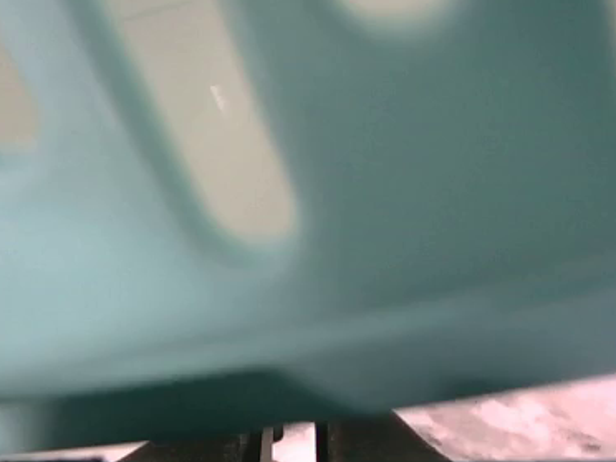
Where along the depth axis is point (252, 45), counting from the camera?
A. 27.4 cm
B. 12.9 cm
B. 12.9 cm
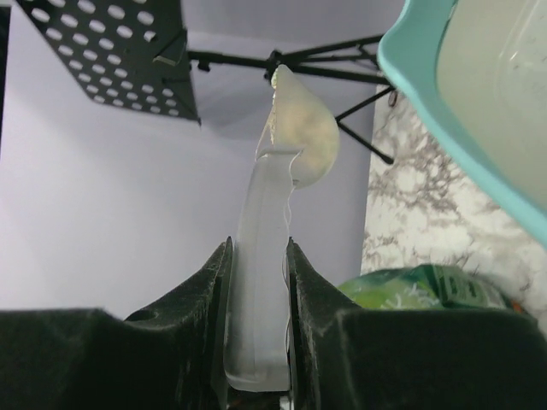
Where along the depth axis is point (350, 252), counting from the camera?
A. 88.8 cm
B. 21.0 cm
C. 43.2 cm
A. 88.8 cm
